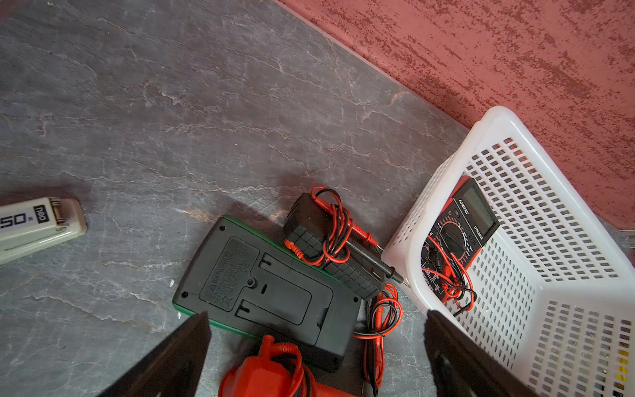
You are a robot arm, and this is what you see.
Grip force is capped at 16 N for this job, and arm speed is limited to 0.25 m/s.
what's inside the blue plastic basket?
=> The basket is white, not blue, and it has a red and black multimeter with leads in it.
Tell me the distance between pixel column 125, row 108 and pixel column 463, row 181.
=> Close to 42.9cm.
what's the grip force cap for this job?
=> The grip force is capped at 16 N.
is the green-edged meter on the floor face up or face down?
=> face down
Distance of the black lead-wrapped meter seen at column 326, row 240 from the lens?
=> Around 20.5cm.
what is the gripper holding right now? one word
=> Nothing
